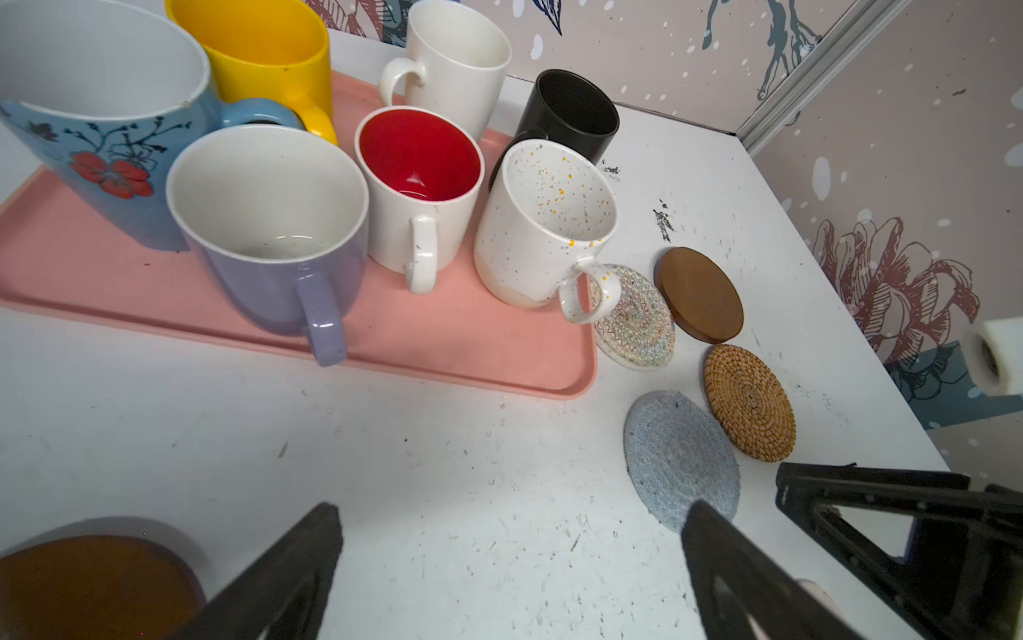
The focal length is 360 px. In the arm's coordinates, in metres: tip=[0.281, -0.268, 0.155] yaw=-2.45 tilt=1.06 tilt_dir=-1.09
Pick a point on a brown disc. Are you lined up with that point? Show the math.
Brown disc: pixel (94, 582)
Going straight down, the gripper lands at: (419, 538)
Offset right in the image ~ -0.136 m
Offset up in the image ~ -0.016 m
Image right, in the arm's axes = (cos(yaw), sin(yaw)) = (cos(-2.45), sin(-2.45)) = (-0.770, -0.638)
Image up, in the arm's axes = (-sin(yaw), cos(yaw)) = (0.638, -0.770)
Move = offset right * image right + offset up * image up = -0.136 * (-0.770, -0.638) + (-0.016) * (0.638, -0.770) = (0.095, 0.099) m
Goal = tip + move = (0.281, -0.268) + (0.095, 0.099) = (0.376, -0.169) m
Length of the move = sqrt(0.095**2 + 0.099**2) = 0.137 m
Lined up (within 0.02 m)? 0.137 >= 0.02, so no
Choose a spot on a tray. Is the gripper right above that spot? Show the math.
Tray: pixel (470, 355)
Going straight down, the gripper lands at: (419, 538)
Offset right in the image ~ 0.024 m
Offset up in the image ~ 0.111 m
Image right, in the arm's axes = (cos(yaw), sin(yaw)) = (cos(-2.45), sin(-2.45)) = (-0.770, -0.638)
Image up, in the arm's axes = (-sin(yaw), cos(yaw)) = (0.638, -0.770)
Move = offset right * image right + offset up * image up = 0.024 * (-0.770, -0.638) + 0.111 * (0.638, -0.770) = (0.052, -0.101) m
Goal = tip + move = (0.281, -0.268) + (0.052, -0.101) = (0.333, -0.369) m
Length of the move = sqrt(0.052**2 + (-0.101)**2) = 0.114 m
Lined up (within 0.02 m)? 0.114 >= 0.02, so no
